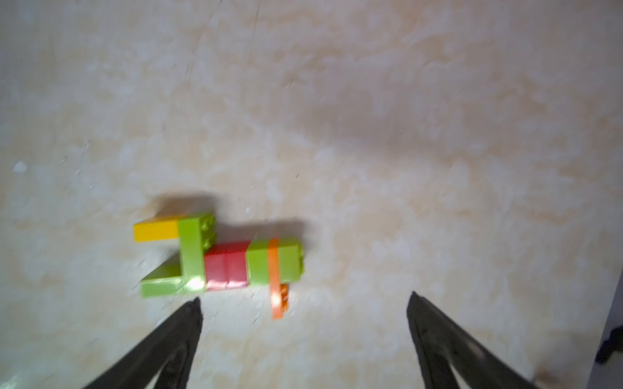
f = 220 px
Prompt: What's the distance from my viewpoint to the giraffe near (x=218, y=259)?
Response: 7.9 inches

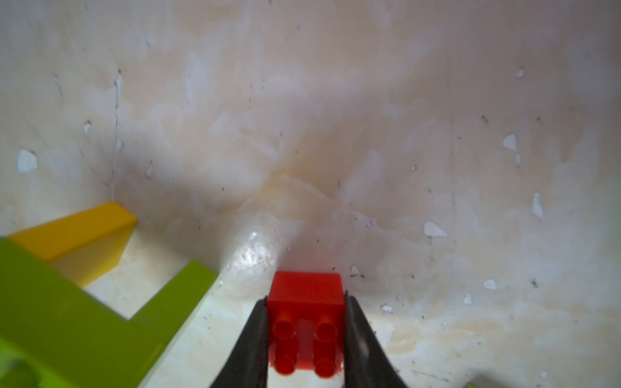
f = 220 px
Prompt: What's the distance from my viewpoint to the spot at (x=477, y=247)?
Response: 3.8 inches

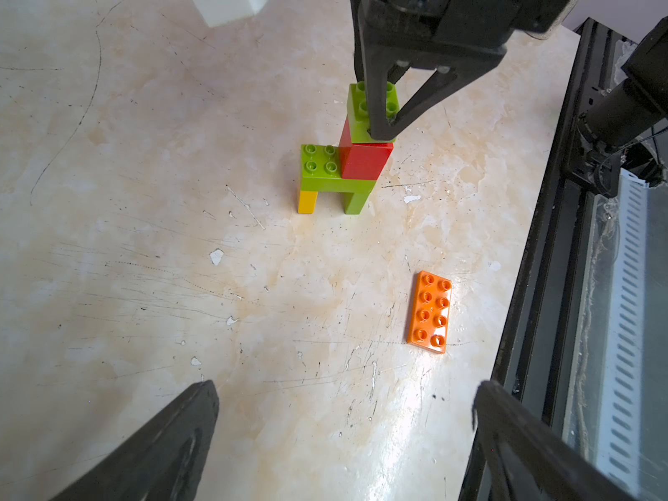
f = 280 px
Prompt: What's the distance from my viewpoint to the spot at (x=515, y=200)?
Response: 12.7 inches

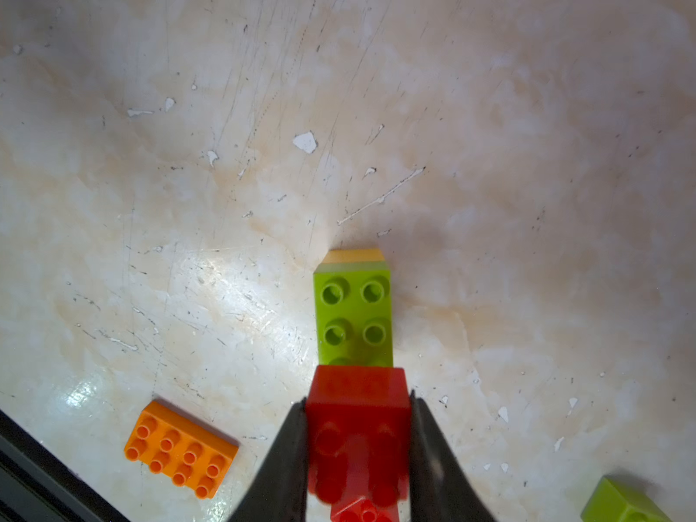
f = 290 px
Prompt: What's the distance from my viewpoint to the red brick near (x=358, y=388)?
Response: 3.6 inches

